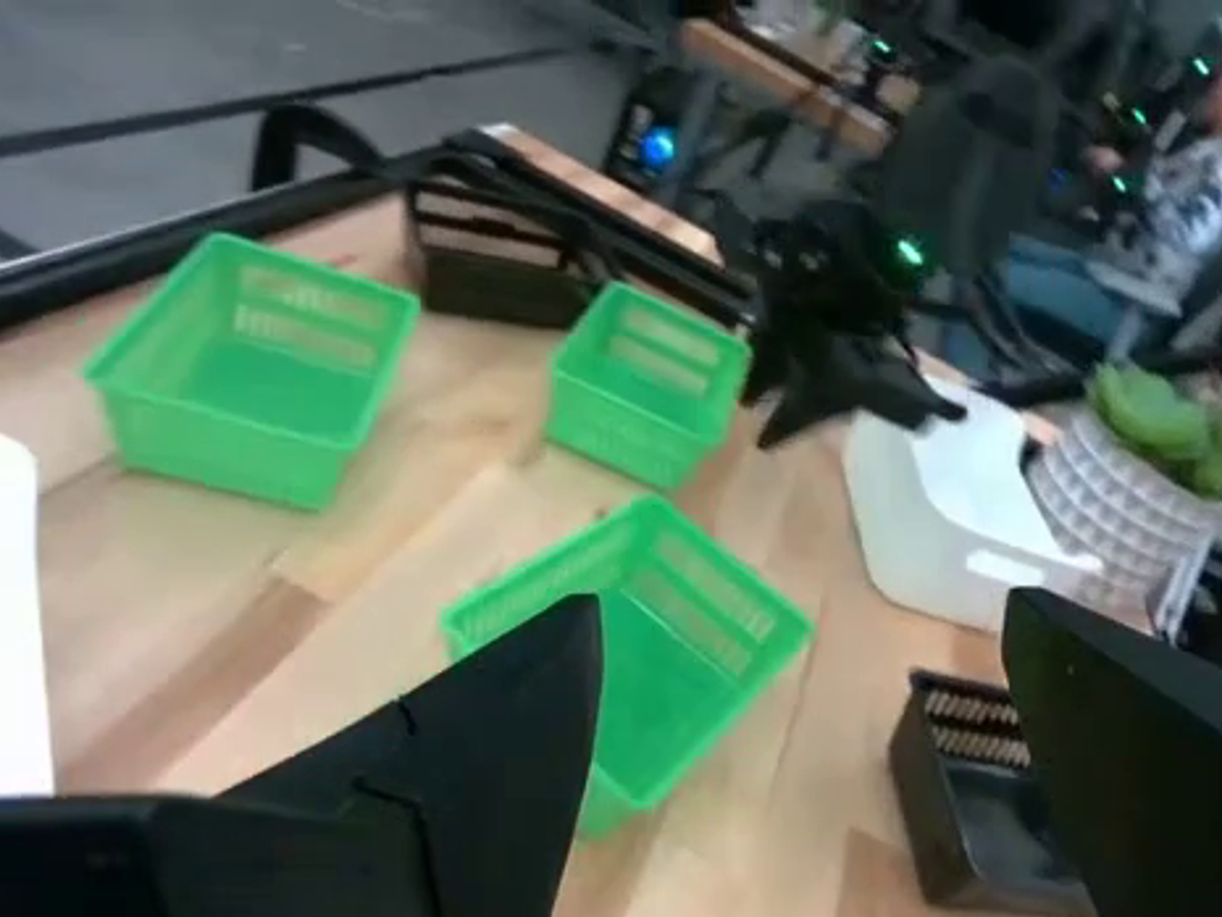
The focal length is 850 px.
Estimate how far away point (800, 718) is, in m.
0.46
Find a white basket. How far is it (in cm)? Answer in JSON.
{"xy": [957, 539], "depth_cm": 53.2}
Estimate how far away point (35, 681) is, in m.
0.26
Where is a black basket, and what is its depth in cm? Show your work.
Location: (508, 279)
Opposite edges: (407, 230), (598, 291)
Apparent span = √((598 - 407)² + (291 - 230)²) = 201 px
True span ≈ 14.0 cm
Distance = focal length · true span / apparent span = 850 · 14.0 / 201 = 59.2 cm
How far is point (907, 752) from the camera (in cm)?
43.7
